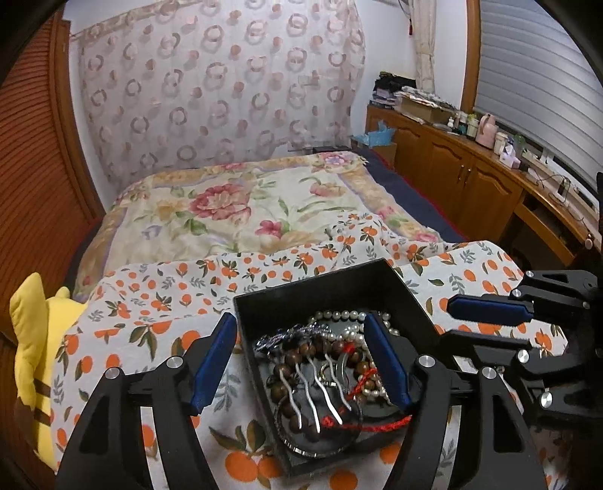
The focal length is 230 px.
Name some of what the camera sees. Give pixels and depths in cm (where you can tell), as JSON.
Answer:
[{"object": "yellow plush toy", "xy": [30, 339]}, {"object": "black jewelry box", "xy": [313, 281], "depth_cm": 17.4}, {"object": "floral bedspread", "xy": [234, 211], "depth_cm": 82.9}, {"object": "red cord", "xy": [377, 426]}, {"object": "silver hair comb", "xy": [328, 399]}, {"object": "wooden cabinet", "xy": [471, 181], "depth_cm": 104.4}]

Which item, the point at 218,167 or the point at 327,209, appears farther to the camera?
the point at 218,167

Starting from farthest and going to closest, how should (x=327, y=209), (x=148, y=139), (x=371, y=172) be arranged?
(x=148, y=139), (x=371, y=172), (x=327, y=209)

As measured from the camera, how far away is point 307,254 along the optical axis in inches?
24.64

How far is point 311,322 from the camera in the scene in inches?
7.84

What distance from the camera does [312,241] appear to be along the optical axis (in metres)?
0.697

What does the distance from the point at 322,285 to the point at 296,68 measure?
188.7 centimetres

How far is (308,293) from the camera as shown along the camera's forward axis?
0.590 ft

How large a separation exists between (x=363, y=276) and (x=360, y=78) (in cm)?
207.5

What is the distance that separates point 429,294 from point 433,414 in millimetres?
212

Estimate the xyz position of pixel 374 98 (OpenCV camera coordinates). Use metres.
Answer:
(0.666, -1.431, 1.666)

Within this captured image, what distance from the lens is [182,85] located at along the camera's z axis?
1179 mm

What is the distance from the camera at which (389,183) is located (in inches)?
39.49

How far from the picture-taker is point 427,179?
1.391 metres

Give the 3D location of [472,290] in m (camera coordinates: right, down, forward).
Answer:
(0.217, 0.043, 0.233)

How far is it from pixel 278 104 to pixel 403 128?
3.245 ft

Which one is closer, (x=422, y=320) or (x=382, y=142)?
(x=422, y=320)

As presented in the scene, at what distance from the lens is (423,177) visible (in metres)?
1.416
